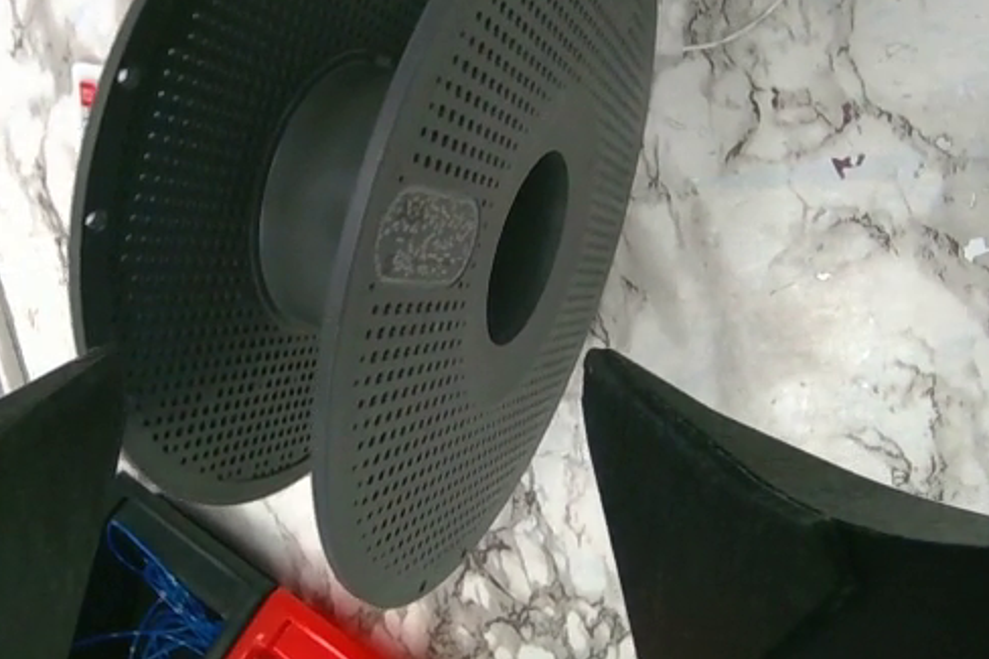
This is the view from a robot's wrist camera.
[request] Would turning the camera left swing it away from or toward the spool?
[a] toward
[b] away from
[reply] a
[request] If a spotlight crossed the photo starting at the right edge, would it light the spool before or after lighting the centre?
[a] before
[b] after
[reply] b
